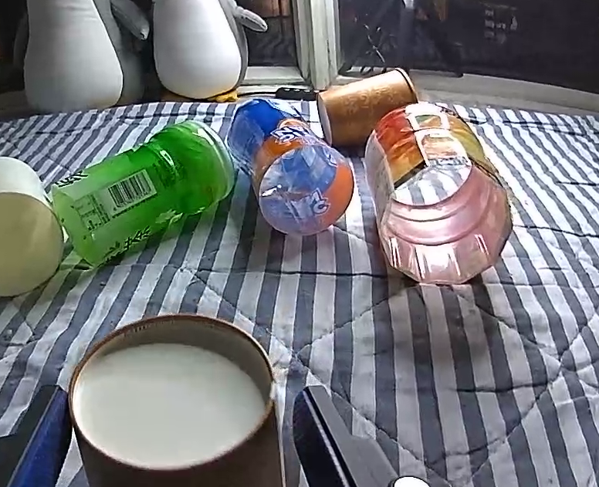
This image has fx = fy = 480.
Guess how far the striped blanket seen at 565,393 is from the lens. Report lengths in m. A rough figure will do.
I'd estimate 0.21 metres.
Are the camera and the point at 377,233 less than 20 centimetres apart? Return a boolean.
False
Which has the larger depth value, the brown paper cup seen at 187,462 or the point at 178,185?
Looks like the point at 178,185.
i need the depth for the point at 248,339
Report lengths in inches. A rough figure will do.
The point at 248,339 sits about 5 inches away.
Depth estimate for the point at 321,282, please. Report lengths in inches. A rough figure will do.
11 inches.
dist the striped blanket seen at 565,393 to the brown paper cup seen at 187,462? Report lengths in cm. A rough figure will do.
The distance is about 20 centimetres.
